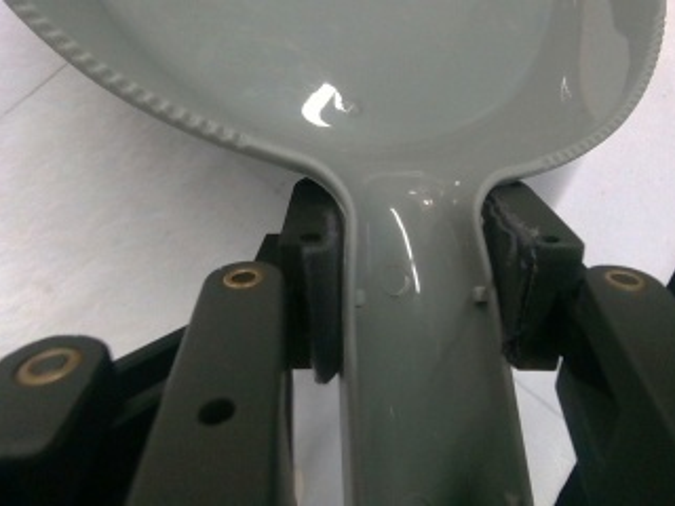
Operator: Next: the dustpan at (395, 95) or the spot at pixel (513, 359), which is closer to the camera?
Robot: the spot at pixel (513, 359)
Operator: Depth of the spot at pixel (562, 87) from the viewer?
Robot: 13.0 centimetres
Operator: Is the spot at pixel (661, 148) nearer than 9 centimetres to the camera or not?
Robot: no
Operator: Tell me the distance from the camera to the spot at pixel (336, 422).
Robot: 13.2 centimetres
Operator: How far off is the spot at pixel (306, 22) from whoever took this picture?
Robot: 12.8 centimetres
